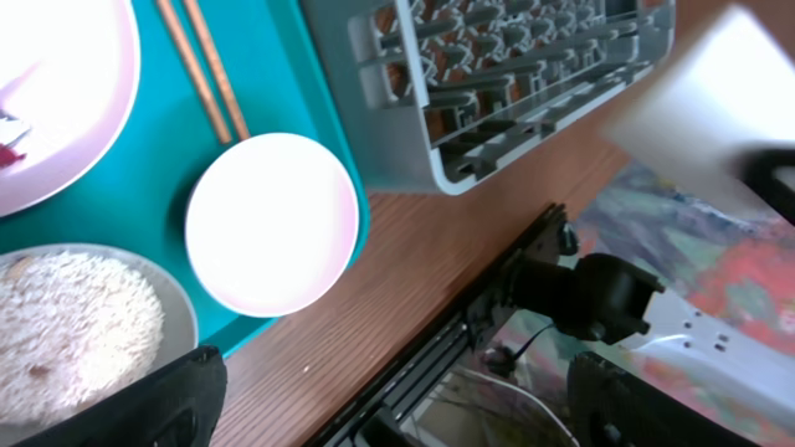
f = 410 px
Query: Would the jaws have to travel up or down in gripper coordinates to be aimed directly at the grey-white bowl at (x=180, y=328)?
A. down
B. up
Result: A.
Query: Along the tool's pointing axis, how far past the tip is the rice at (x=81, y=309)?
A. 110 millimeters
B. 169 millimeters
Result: A.
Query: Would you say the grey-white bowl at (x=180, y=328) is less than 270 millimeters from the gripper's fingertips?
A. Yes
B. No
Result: A.
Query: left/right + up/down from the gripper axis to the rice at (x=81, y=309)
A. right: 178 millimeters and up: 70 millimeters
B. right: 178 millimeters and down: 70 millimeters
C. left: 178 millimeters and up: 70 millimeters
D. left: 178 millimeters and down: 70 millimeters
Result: D.
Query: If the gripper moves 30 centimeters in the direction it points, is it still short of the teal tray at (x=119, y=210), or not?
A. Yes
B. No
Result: B.
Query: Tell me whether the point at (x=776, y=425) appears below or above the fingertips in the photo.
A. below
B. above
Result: A.
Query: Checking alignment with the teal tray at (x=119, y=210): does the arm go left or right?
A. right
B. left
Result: B.
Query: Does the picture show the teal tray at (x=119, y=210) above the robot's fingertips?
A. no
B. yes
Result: B.
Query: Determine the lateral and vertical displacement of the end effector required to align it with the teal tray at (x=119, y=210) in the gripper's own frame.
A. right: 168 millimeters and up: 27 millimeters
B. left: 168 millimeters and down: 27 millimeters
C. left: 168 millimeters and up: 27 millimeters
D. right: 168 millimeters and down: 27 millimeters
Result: B.
